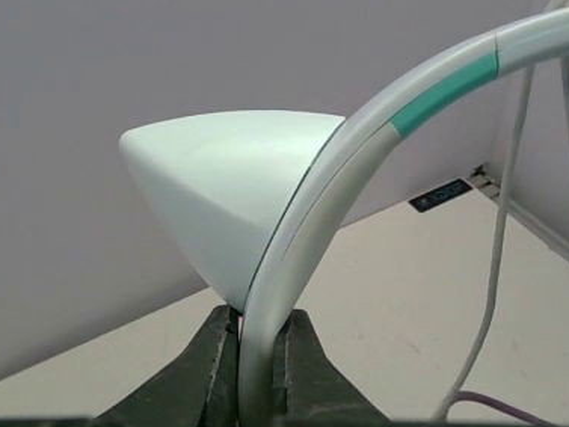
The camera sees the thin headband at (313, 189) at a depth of 11.8 centimeters.
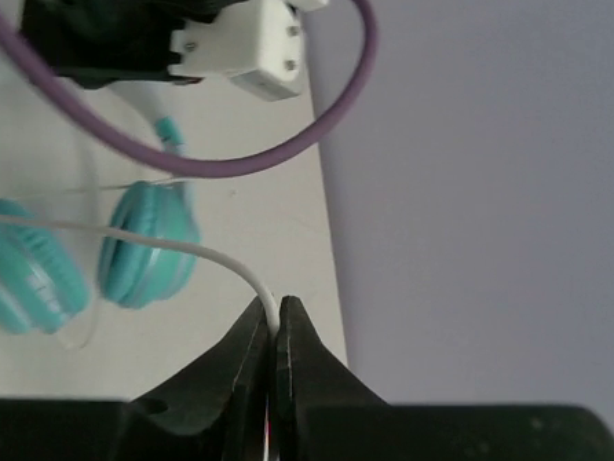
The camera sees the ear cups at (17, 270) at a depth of 29.2 centimeters.
